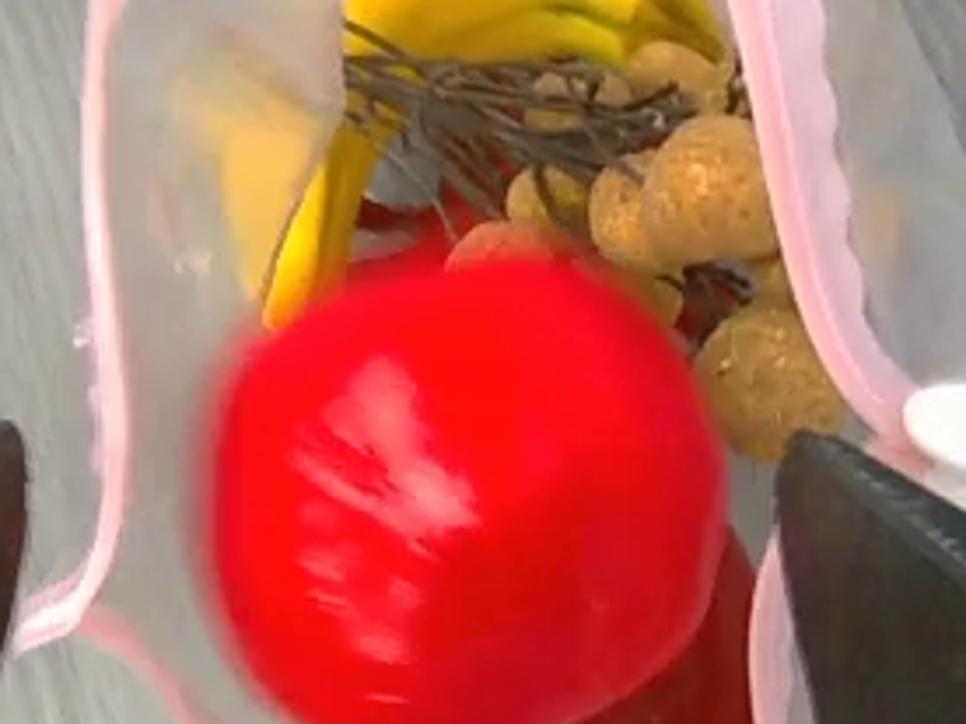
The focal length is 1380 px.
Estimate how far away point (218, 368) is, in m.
0.192
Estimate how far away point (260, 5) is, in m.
0.167
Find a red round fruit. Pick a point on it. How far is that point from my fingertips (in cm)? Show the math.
Where the fingertips would meet: pixel (396, 465), depth ≈ 14.9 cm
Red round fruit: pixel (467, 473), depth ≈ 18.2 cm
Ahead = object depth - fingertip depth = 18.2 - 14.9 = 3.3 cm
Right of the fingertips ≈ 0.9 cm
Down from the fingertips ≈ 0.5 cm
Distance = √(ahead² + right² + down²) = √(3.3² + 0.9² + 0.5²) = 3.5 cm
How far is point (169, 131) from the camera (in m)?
0.170
